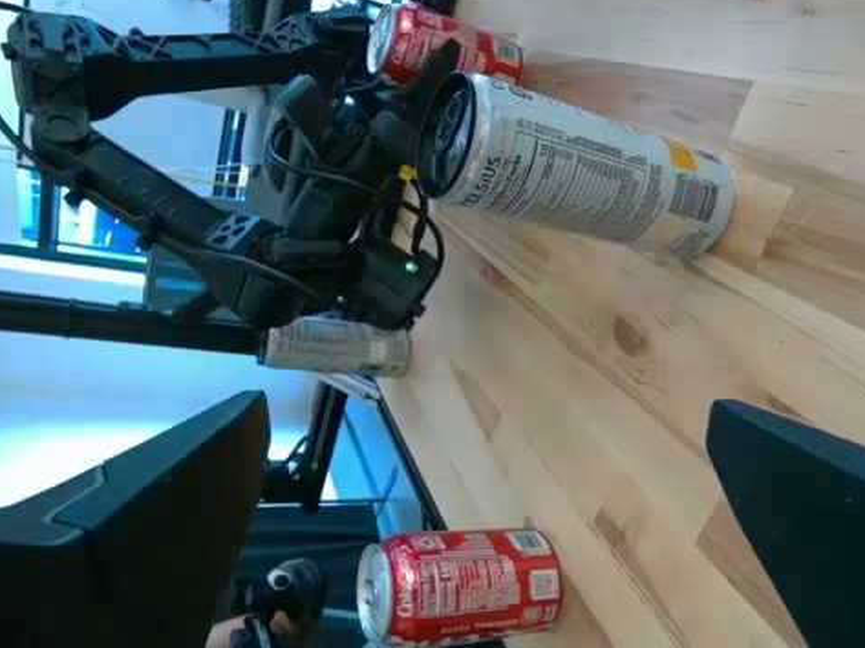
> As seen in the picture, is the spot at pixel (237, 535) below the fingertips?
yes
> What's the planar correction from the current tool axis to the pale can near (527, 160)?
2.4 cm right, 3.1 cm up
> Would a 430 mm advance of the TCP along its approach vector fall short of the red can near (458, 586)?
no
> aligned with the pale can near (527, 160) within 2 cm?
no
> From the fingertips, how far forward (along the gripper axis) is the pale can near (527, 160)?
approx. 16.1 cm
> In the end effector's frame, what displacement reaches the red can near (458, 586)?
0.3 cm left, 21.4 cm down, 17.5 cm forward
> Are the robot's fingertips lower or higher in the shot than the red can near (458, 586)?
higher
